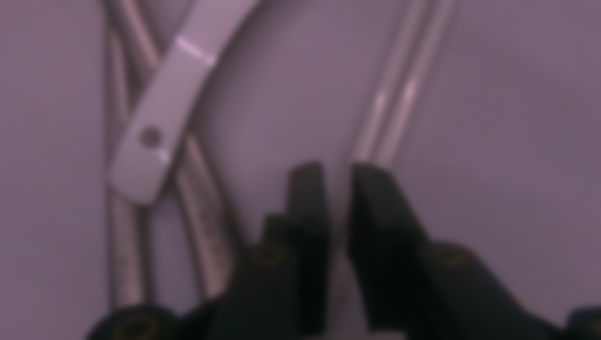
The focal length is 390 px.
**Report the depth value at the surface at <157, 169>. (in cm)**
10.6 centimetres

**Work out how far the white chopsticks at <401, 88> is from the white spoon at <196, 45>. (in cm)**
6.2 centimetres

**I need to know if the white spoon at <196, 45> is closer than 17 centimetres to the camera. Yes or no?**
yes

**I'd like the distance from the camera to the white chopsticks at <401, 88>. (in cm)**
11.9 centimetres

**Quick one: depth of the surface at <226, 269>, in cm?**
11.2 centimetres

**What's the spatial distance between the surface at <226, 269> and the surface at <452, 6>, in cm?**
10.7 centimetres

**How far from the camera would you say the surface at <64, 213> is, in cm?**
11.9 centimetres

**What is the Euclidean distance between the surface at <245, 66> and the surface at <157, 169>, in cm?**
4.2 centimetres

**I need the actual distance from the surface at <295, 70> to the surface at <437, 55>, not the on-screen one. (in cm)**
4.5 centimetres

